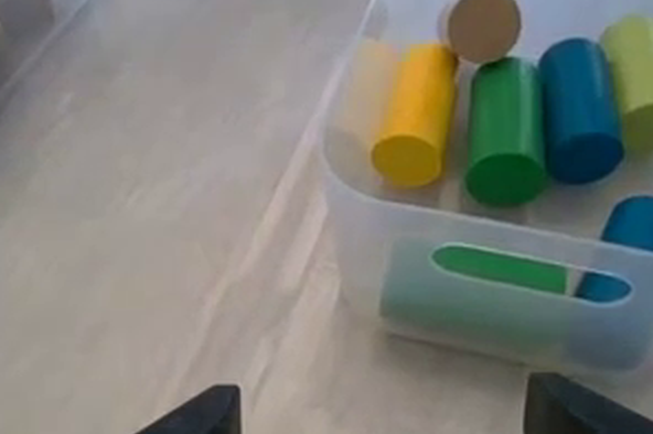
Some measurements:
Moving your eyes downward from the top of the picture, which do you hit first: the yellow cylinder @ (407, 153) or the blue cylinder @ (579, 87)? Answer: the blue cylinder
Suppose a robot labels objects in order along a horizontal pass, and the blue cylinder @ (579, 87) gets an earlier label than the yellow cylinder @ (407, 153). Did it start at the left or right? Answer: right
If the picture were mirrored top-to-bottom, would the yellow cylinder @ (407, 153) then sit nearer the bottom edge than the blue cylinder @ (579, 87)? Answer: no
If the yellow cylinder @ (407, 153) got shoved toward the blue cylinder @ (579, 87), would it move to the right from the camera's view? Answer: yes
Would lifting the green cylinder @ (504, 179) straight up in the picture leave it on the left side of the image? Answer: no
